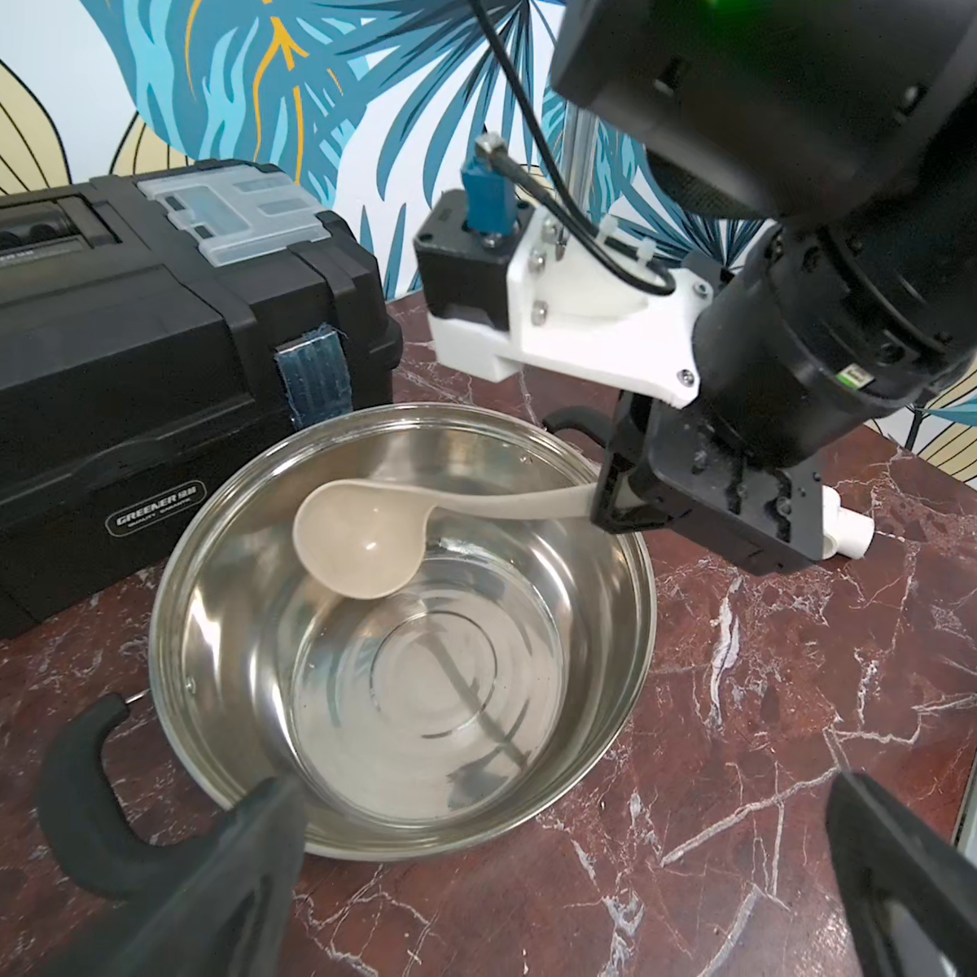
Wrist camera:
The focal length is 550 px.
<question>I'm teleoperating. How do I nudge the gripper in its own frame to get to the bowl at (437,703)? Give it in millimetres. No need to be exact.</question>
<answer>86 to the left; 206 down; 209 forward</answer>
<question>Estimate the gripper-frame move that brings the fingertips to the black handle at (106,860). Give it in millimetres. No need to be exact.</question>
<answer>167 to the left; 116 down; 58 forward</answer>
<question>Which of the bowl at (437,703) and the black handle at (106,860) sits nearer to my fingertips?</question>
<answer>black handle</answer>
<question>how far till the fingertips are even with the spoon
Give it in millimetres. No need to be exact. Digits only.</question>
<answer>264</answer>
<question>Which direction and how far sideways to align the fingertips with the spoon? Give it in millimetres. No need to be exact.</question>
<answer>139 to the left</answer>
